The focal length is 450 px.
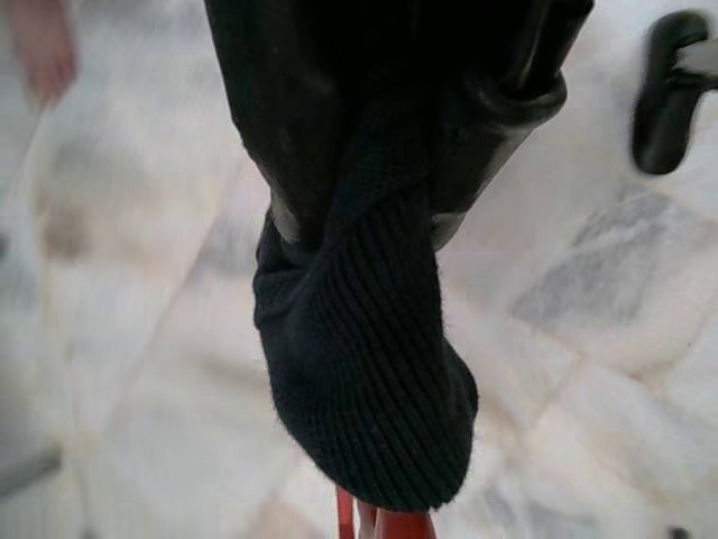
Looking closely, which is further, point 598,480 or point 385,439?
point 598,480

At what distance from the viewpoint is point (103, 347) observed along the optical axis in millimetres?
789

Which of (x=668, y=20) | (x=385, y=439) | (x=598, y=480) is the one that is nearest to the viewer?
(x=385, y=439)

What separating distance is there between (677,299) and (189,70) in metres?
0.75

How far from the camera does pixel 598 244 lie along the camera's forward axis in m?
0.60

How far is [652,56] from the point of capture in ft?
1.74

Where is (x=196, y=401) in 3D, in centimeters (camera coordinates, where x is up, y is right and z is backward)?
(-21.2, -27.5, -77.0)

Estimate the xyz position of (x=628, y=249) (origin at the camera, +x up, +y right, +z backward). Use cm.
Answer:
(3.9, 36.9, -59.6)

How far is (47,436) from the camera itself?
0.85 metres

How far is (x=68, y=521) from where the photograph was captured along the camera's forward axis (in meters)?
0.88

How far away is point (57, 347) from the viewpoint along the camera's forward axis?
812 mm

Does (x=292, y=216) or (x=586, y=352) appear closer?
(x=292, y=216)

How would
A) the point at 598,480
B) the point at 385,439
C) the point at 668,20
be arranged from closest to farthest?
the point at 385,439
the point at 668,20
the point at 598,480

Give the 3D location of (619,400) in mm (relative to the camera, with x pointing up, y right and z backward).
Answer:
(-175, 380, -634)

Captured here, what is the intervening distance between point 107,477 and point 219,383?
0.34m

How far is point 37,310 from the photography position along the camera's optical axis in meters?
0.80

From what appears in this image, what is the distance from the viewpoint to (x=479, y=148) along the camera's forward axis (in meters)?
0.06

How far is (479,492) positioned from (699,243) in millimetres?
478

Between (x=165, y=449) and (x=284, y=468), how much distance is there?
23.1cm

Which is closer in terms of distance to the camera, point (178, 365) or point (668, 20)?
point (668, 20)

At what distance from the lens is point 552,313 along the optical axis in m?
0.63

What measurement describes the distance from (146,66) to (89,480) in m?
0.76

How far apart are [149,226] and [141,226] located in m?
0.01
